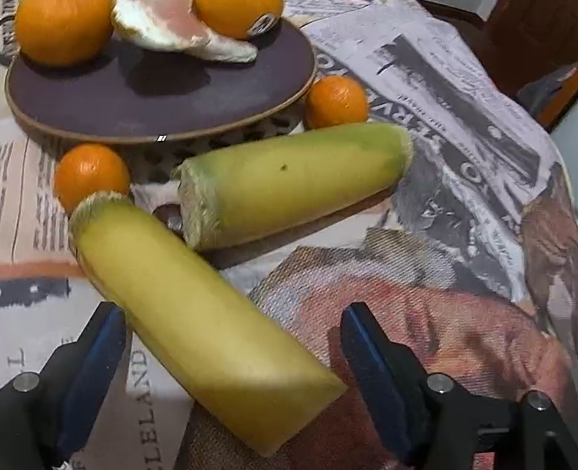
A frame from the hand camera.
**How far is the spot at <510, 9> from me, looking through this camera? In centimetres, please. No need to be exact.**
Around 155 cm

**What's the camera's distance to the spot at <317, 382>? In centimetres, please. No need to be exact.**
Around 10 cm

**Need to know if the spot at <181, 324> is further from the camera than the spot at <18, 0>. Write 1 for yes and 0 for no.**
0

**what depth is the spot at <291, 8> at
In centimetres, please. No need to be exact.**
Around 28 cm

**I'd like the distance from the camera to the spot at <465, 185>. In centimetres, please. No need to be exact.**
Around 20 cm

**Quick sanity check: the spot at <151, 91> more than 30 cm out from the camera? Write 1 for yes and 0 for no.**
0

**distance the spot at <465, 185> and the spot at <181, 324>
In centimetres, please. No need to be exact.**
Around 18 cm

